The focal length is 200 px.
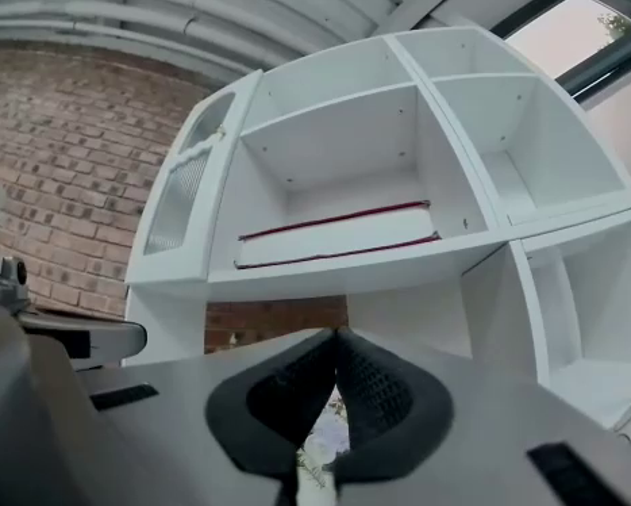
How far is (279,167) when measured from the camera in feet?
1.72

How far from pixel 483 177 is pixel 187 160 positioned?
2.087ft

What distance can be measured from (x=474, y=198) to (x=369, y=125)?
0.30m

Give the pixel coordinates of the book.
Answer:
[335,237]

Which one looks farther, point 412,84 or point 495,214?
point 412,84

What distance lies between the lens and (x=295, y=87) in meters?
0.57

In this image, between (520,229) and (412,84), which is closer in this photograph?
(520,229)

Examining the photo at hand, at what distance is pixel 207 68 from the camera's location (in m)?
0.96

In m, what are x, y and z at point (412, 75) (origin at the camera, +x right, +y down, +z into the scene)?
(0.194, -0.360, 0.296)

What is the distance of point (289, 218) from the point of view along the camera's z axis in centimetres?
61.3

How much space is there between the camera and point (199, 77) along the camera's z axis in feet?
3.21

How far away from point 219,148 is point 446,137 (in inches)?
17.69

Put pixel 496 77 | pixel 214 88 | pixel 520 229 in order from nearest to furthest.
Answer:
pixel 520 229, pixel 496 77, pixel 214 88

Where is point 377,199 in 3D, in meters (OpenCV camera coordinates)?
(0.168, -0.143, 0.522)

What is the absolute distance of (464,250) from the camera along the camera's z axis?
20.0cm

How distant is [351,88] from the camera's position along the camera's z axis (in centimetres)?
55.9

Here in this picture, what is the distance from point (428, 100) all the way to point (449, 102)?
0.368ft

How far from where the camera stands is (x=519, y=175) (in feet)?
1.25
